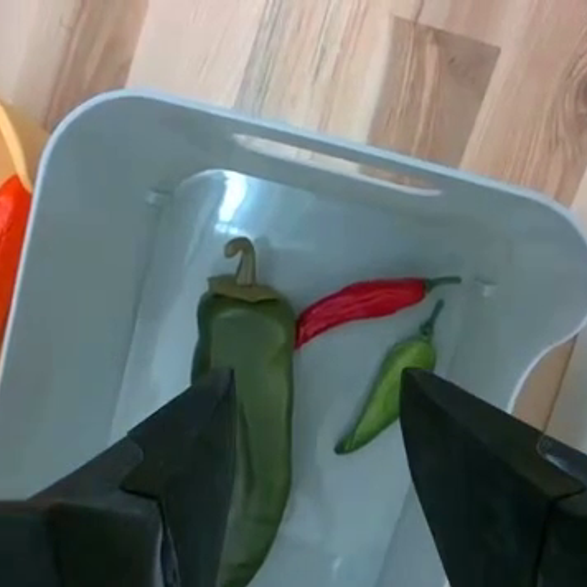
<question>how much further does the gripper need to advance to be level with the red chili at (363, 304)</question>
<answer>91 mm</answer>
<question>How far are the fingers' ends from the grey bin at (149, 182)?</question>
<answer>115 mm</answer>
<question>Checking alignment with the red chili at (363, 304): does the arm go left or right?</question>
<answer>right</answer>
